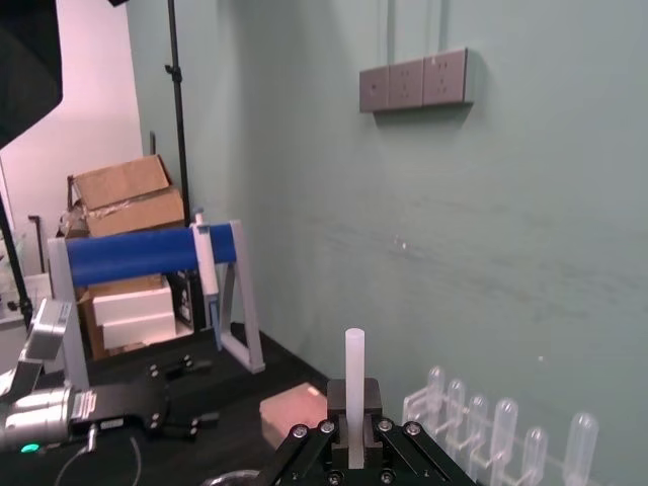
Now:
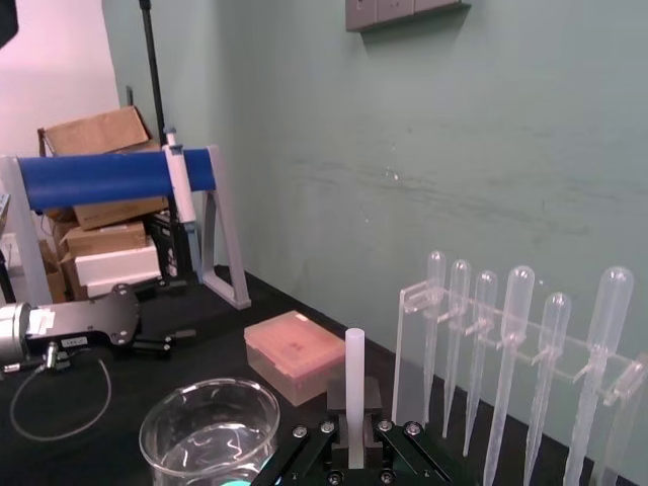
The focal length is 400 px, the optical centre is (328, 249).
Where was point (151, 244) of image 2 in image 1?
[166, 285]
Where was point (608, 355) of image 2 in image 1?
[581, 483]
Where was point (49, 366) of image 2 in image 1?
[90, 448]
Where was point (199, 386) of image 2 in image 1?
[226, 478]
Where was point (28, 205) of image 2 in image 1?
[72, 283]
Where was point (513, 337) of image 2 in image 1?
[501, 456]
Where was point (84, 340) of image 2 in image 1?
[120, 422]
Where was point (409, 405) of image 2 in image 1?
out of view
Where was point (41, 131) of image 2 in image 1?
[70, 178]
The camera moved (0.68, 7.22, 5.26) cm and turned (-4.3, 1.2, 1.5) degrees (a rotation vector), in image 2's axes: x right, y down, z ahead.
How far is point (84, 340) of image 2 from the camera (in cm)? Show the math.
Match in image 1: (120, 422)
Lens distortion: small
Without the rotation = (120, 422) rotated by (4.3, -1.2, -1.5) degrees = (120, 394)
Shift in y = 394 - 340 = 54 px
Pixels from centre = 394 - 249 = 145 px
Depth = (focal length * move down - pixels from centre * move ahead) / shift = (400 * 7.22 - 145 * 5.26) / 54 = (2888 - 762.7) / 54 = 2125.3 / 54 = 39.4 cm
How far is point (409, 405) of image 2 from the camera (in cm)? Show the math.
Match in image 1: out of view, so can't triangulate
Depth by eye ~ 35.5 cm
